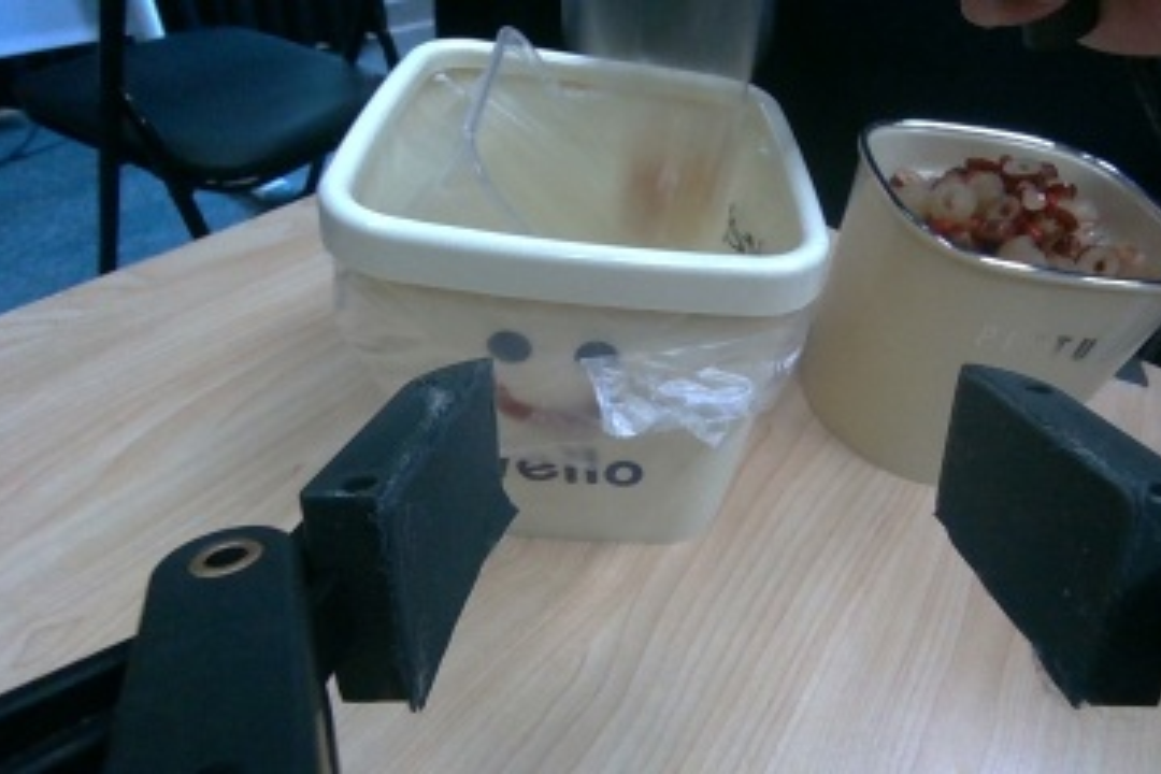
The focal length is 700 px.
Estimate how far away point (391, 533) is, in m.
0.070
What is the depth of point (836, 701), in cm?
26.1
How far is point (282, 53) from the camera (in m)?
1.040
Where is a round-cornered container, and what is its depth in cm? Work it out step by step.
Pixel: (640, 337)
Endpoints: (338, 261), (802, 339)
Size in pixels = √((802 - 338)² + (339 - 261)²) = 471 px
True size ≈ 14.4 cm
Depth = focal length × true size / size in pixels = 700 × 14.4 / 471 = 21.4 cm
